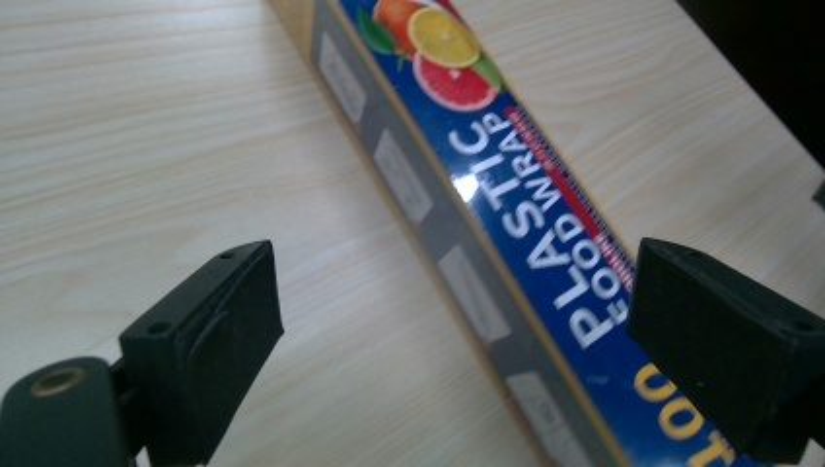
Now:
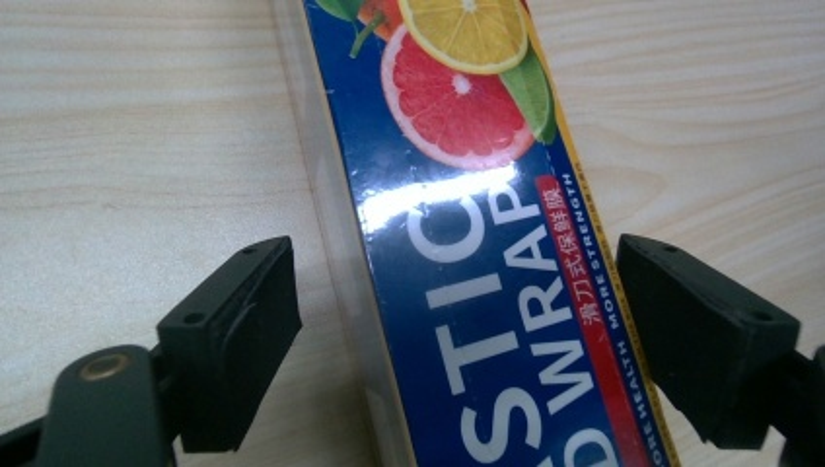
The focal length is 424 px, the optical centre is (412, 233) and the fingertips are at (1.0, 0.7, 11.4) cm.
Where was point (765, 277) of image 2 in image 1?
[646, 181]
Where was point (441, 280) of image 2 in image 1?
[471, 162]
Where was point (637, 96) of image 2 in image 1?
[546, 77]
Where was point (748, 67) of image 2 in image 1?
[608, 47]
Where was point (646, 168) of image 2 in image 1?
[565, 119]
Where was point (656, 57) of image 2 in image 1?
[550, 52]
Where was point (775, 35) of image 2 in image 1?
[619, 25]
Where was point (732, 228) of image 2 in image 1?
[626, 149]
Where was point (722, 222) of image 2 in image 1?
[619, 146]
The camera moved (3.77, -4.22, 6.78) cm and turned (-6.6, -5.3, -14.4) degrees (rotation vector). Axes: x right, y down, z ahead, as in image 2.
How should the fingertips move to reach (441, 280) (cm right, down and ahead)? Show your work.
In image 1: (471, 162)
Lens distortion: small
Without the rotation = (471, 162) rotated by (6.6, 5.3, 14.4) degrees = (536, 132)
Disparity in y = 132 - 280 = -148 px
Pixels from centre = 132 - 233 = -101 px
Depth = (focal length · move down - pixels from centre · move ahead) / disparity = (424 · (-4.22) - (-101) · 6.78) / (-148) = (-1789.28 - (-684.78)) / (-148) = -1104.5 / (-148) = 7.5 cm
Right of the camera = (x - centre x) · depth / focal length = (441 - 412) · 7.5 / 424 = 0.5 cm
Down from the camera = (y - centre y) · depth / focal length = (280 - 233) · 7.5 / 424 = 0.8 cm
From the fingertips = (right, down, depth) - fingertips = (0.5, 0.8, 7.5) - (1.0, 0.7, 11.4) = (-0.5, 0.1, -3.9) cm
If I closed now, would that point be between the fingertips? maybe
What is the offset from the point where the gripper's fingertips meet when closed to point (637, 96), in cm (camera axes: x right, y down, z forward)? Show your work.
In image 1: (546, 77)
Lens distortion: small
Without the rotation = (546, 77) rotated by (6.6, 5.3, 14.4) degrees = (643, 59)
Disparity in y = 59 - 96 = -37 px
Pixels from centre = 59 - 233 = -174 px
Depth = (focal length · move down - pixels from centre · move ahead) / disparity = (424 · (-4.22) - (-174) · 6.78) / (-37) = (-1789.28 - (-1179.72)) / (-37) = -609.56 / (-37) = 16.5 cm
Right of the camera = (x - centre x) · depth / focal length = (637 - 412) · 16.5 / 424 = 8.8 cm
Down from the camera = (y - centre y) · depth / focal length = (96 - 233) · 16.5 / 424 = -5.3 cm
From the fingertips = (right, down, depth) - fingertips = (8.8, -5.3, 16.5) - (1.0, 0.7, 11.4) = (7.8, -6.0, 5.1) cm
If I closed now, would that point be between the fingertips? no
